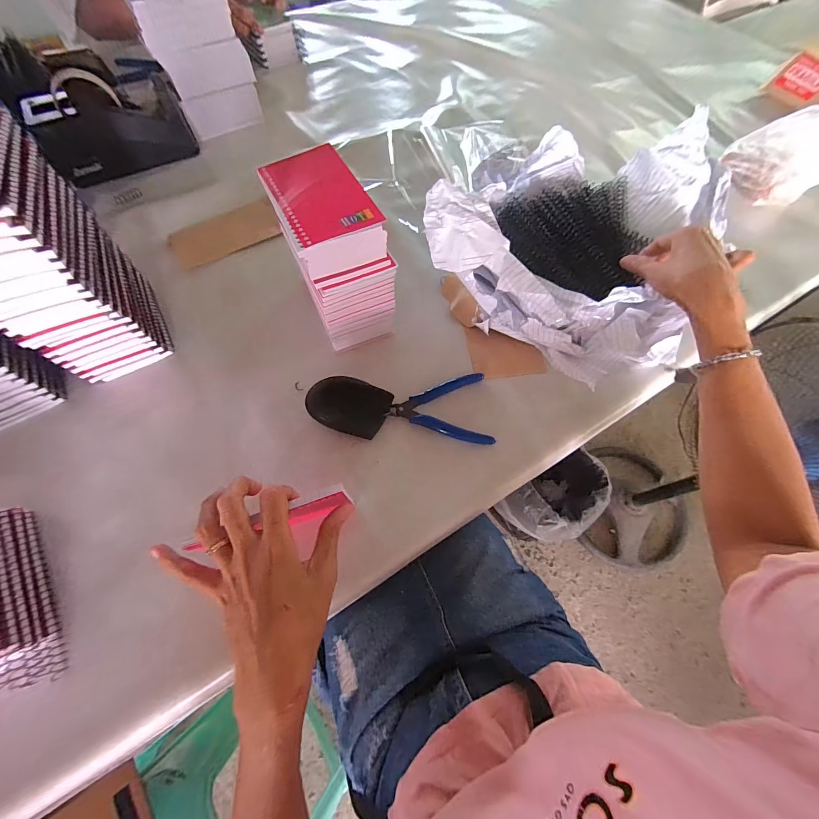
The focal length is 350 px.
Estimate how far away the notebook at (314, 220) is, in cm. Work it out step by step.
Edge pixels: (303, 151), (355, 267)
Physical size across the line of sight ≈ 12.8 cm
Apparent size = sqrt((355 - 303)^2 + (267 - 151)^2) = 127 px
Depth = focal length * physical size / apparent size = 350 * 12.8 / 127 = 35.3 cm
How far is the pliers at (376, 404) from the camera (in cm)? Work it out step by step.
Edge pixels: (312, 385), (475, 383)
Physical size across the line of sight ≈ 18.2 cm
Apparent size = sqrt((475 - 312)^2 + (385 - 383)^2) = 163 px
Depth = focal length * physical size / apparent size = 350 * 18.2 / 163 = 39.1 cm
